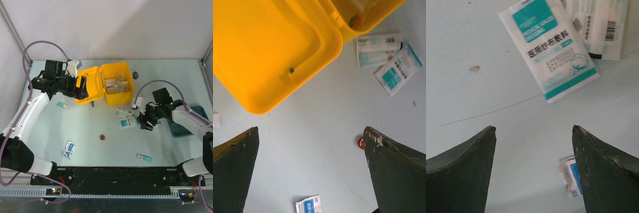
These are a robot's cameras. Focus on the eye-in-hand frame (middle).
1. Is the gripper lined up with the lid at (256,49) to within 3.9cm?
no
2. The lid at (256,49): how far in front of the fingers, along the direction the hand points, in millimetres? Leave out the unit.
145
